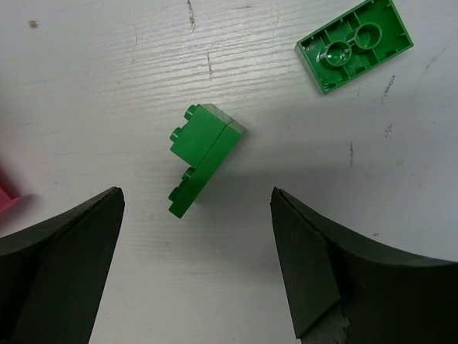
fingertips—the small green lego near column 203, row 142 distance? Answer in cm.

About 3.6 centimeters.

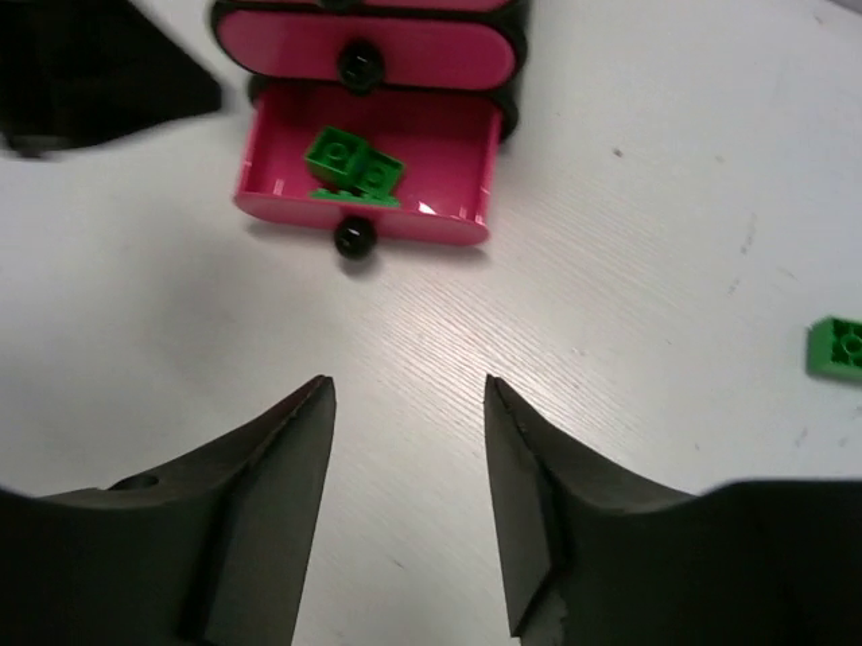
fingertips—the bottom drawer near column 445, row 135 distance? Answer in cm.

About 29.1 centimeters.

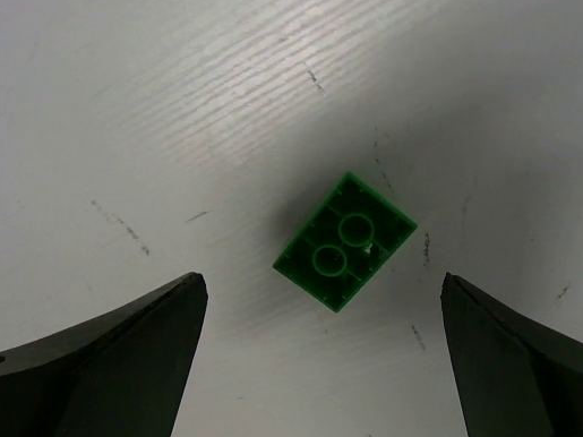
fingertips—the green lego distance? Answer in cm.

About 2.6 centimeters.

